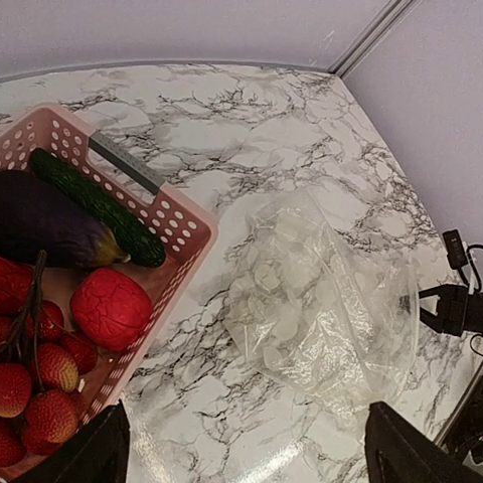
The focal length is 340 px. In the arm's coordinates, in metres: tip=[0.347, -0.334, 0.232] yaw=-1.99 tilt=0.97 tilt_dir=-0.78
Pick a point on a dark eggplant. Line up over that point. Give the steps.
Dark eggplant: pixel (25, 216)
Going straight down, the gripper lands at: (135, 405)
Gap right in the image ≈ -0.114 m
Gap up in the image ≈ 0.131 m
Image right, in the arm's axes = (cos(yaw), sin(yaw)) = (cos(-1.99), sin(-1.99)) = (-0.407, -0.913)
Image up, in the arm's axes = (-sin(yaw), cos(yaw)) = (0.913, -0.407)
Move = gap right * image right + gap up * image up = -0.114 * (-0.407, -0.913) + 0.131 * (0.913, -0.407) = (0.166, 0.051) m
Goal = tip + move = (0.347, -0.334) + (0.166, 0.051) = (0.513, -0.283) m
Distance to move = sqrt(0.166^2 + 0.051^2) = 0.174 m
Lined up to begin with (within 0.02 m)? 0.174 >= 0.02, so no
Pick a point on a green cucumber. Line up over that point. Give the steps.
Green cucumber: pixel (101, 206)
Going straight down, the gripper lands at: (135, 405)
Gap right in the image ≈ -0.055 m
Gap up in the image ≈ 0.169 m
Image right, in the arm's axes = (cos(yaw), sin(yaw)) = (cos(-1.99), sin(-1.99)) = (-0.407, -0.913)
Image up, in the arm's axes = (-sin(yaw), cos(yaw)) = (0.913, -0.407)
Move = gap right * image right + gap up * image up = -0.055 * (-0.407, -0.913) + 0.169 * (0.913, -0.407) = (0.177, -0.019) m
Goal = tip + move = (0.347, -0.334) + (0.177, -0.019) = (0.524, -0.353) m
Distance to move = sqrt(0.177^2 + (-0.019)^2) = 0.178 m
Lined up to begin with (within 0.02 m)? 0.178 >= 0.02, so no
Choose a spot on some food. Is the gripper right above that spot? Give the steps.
Food: pixel (35, 302)
Going straight down, the gripper lands at: (135, 405)
Gap right in the image ≈ -0.089 m
Gap up in the image ≈ 0.064 m
Image right, in the arm's axes = (cos(yaw), sin(yaw)) = (cos(-1.99), sin(-1.99)) = (-0.407, -0.913)
Image up, in the arm's axes = (-sin(yaw), cos(yaw)) = (0.913, -0.407)
Move = gap right * image right + gap up * image up = -0.089 * (-0.407, -0.913) + 0.064 * (0.913, -0.407) = (0.095, 0.055) m
Goal = tip + move = (0.347, -0.334) + (0.095, 0.055) = (0.442, -0.279) m
Distance to move = sqrt(0.095^2 + 0.055^2) = 0.110 m
Lined up (within 0.02 m)? 0.110 >= 0.02, so no
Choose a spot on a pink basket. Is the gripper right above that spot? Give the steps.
Pink basket: pixel (181, 216)
Going straight down, the gripper lands at: (135, 405)
Gap right in the image ≈ 0.016 m
Gap up in the image ≈ 0.159 m
Image right, in the arm's axes = (cos(yaw), sin(yaw)) = (cos(-1.99), sin(-1.99)) = (-0.407, -0.913)
Image up, in the arm's axes = (-sin(yaw), cos(yaw)) = (0.913, -0.407)
Move = gap right * image right + gap up * image up = 0.016 * (-0.407, -0.913) + 0.159 * (0.913, -0.407) = (0.139, -0.079) m
Goal = tip + move = (0.347, -0.334) + (0.139, -0.079) = (0.486, -0.413) m
Distance to move = sqrt(0.139^2 + (-0.079)^2) = 0.160 m
Lined up (within 0.02 m)? 0.160 >= 0.02, so no
